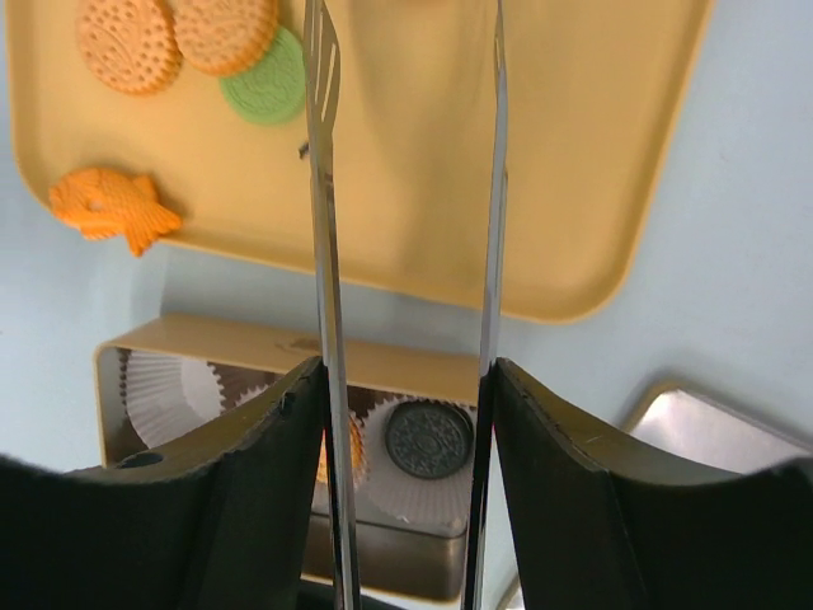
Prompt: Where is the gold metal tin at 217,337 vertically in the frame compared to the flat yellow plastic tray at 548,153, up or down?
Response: down

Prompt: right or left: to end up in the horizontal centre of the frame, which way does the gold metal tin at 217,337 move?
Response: right

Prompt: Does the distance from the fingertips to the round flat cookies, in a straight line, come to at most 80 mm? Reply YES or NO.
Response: NO

